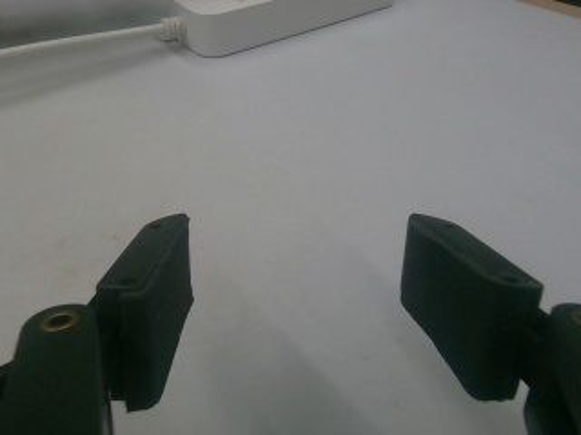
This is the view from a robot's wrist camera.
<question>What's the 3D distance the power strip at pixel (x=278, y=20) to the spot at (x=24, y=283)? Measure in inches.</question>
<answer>Around 9.8 inches</answer>
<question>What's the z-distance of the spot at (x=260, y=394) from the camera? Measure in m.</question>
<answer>Around 0.122 metres</answer>
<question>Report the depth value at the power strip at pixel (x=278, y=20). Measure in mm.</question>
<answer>Around 295 millimetres</answer>
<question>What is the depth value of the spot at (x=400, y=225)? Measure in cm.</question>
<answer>Around 17.6 centimetres</answer>
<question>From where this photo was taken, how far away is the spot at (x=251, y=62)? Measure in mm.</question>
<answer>Around 282 millimetres</answer>
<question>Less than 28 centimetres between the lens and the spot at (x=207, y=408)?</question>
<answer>Yes</answer>
